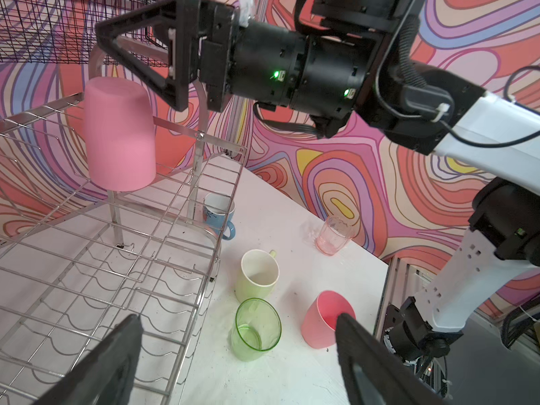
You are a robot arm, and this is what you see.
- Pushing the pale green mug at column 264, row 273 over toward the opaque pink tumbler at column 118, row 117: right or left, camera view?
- Left.
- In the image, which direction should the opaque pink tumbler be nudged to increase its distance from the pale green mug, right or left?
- Left.
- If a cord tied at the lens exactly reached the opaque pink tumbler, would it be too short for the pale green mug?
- Yes.
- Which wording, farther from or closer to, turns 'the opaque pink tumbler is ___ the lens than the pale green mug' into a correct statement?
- Closer to.
